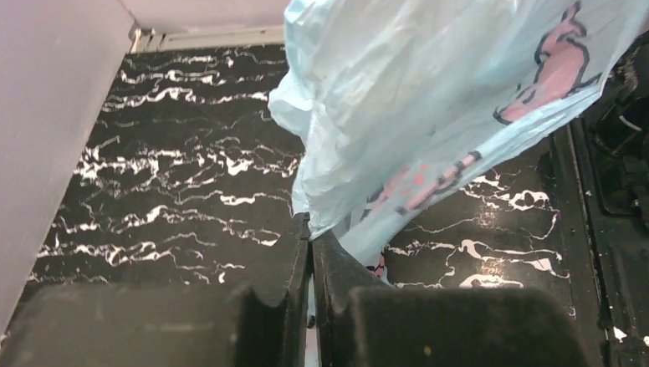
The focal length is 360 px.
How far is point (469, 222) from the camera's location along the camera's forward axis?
408mm

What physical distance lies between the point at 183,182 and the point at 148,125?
0.14 metres

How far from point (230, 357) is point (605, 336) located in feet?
1.41

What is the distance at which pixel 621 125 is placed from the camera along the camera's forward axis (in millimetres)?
409

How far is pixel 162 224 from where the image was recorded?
19.75 inches

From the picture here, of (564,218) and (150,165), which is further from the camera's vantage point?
(150,165)

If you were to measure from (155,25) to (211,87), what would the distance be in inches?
8.91

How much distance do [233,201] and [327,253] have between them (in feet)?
1.34

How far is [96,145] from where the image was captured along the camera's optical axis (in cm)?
59.2

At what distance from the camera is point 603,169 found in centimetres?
39.8

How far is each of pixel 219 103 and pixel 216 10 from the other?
0.658 ft

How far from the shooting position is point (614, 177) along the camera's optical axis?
0.39 meters

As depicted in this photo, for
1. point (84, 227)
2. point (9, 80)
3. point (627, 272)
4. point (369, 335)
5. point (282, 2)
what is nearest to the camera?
point (369, 335)

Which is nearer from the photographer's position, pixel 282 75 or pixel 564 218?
pixel 564 218

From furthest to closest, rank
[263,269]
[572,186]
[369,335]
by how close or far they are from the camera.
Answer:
1. [572,186]
2. [263,269]
3. [369,335]

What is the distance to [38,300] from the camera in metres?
0.03

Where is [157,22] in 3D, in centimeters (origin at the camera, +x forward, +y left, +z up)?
(67.6, 32.0, 30.9)

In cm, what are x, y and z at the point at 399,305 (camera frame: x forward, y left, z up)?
(3.3, -0.7, -1.1)

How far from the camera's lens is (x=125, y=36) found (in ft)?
2.08

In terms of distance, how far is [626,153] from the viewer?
400 millimetres

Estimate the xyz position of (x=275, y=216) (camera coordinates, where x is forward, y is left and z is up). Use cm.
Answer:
(46.5, 6.3, -4.3)

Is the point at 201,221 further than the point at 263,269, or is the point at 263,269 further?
the point at 201,221

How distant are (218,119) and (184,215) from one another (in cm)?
15.5
